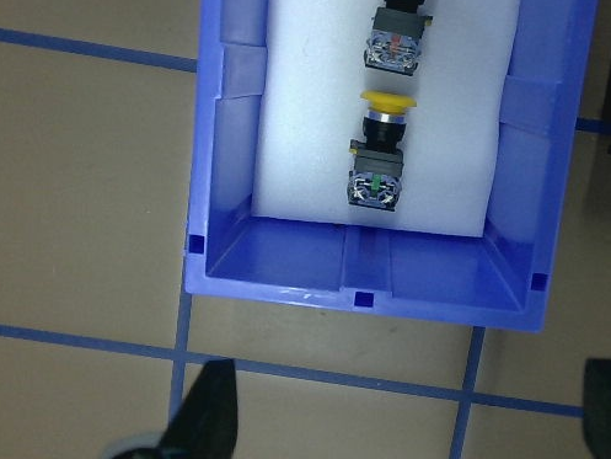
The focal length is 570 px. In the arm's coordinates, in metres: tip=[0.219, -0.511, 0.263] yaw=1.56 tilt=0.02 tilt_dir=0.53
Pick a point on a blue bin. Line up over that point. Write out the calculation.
Blue bin: pixel (488, 279)
Spot straight below the gripper: (388, 206)
Error right in the picture ≈ 0.063 m
Error up in the picture ≈ -0.043 m
Picture right, in the arm's axes = (cos(yaw), sin(yaw)) = (cos(1.56), sin(1.56)) = (0.011, 1.000)
Picture up, in the arm's axes = (-sin(yaw), cos(yaw)) = (-1.000, 0.011)
Move = error right × picture right + error up × picture up = 0.063 × (0.011, 1.000) + (-0.043) × (-1.000, 0.011) = (0.044, 0.063) m
Target = tip + move = (0.219, -0.511) + (0.044, 0.063) = (0.263, -0.448) m
Length of the move = √(0.044² + 0.063²) = 0.077 m
Lined up before moving (within 0.02 m)? 0.077 ≥ 0.02, so no
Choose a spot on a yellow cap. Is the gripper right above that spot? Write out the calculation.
Yellow cap: pixel (385, 102)
Spot straight below the gripper: (388, 206)
Error right in the picture ≈ -0.001 m
Error up in the picture ≈ 0.071 m
Picture right, in the arm's axes = (cos(yaw), sin(yaw)) = (cos(1.56), sin(1.56)) = (0.011, 1.000)
Picture up, in the arm's axes = (-sin(yaw), cos(yaw)) = (-1.000, 0.011)
Move = error right × picture right + error up × picture up = -0.001 × (0.011, 1.000) + 0.071 × (-1.000, 0.011) = (-0.071, 0.000) m
Target = tip + move = (0.219, -0.511) + (-0.071, 0.000) = (0.148, -0.511) m
Length of the move = √((-0.071)² + 0.000²) = 0.071 m
Lined up (within 0.02 m)? 0.071 ≥ 0.02, so no
